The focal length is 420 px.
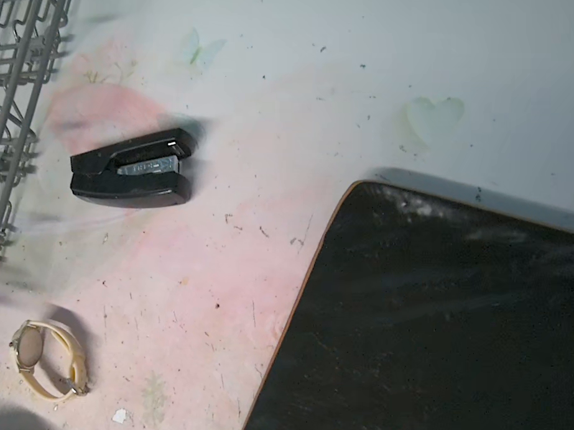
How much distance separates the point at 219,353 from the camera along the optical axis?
0.279 m

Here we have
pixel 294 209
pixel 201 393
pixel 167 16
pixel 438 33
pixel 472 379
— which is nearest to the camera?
pixel 472 379

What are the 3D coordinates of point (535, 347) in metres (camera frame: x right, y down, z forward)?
(0.123, 0.065, 0.238)

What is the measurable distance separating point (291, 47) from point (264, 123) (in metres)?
0.061

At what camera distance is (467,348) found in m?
0.244

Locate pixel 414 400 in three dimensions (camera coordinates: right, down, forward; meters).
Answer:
(0.068, 0.096, 0.240)

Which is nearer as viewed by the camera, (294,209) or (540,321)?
(540,321)

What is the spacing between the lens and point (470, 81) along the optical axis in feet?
1.036

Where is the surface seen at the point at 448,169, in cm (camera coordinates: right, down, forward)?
(9.7, -2.3, 29.7)

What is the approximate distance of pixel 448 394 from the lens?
0.780 feet

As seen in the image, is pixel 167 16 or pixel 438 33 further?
pixel 167 16

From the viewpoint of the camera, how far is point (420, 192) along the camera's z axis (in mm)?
274

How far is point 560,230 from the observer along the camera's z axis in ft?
0.827

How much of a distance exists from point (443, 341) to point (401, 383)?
0.031m

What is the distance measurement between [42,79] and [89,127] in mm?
83

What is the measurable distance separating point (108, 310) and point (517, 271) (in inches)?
10.45

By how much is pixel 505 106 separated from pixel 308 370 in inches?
7.70

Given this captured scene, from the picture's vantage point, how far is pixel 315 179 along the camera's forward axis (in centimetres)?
31.1

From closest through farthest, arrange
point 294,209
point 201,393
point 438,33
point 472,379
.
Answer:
1. point 472,379
2. point 201,393
3. point 294,209
4. point 438,33

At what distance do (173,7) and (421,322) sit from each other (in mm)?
323

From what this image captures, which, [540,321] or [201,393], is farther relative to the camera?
[201,393]

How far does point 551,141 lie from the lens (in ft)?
0.962

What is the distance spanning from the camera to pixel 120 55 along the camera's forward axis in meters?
0.388
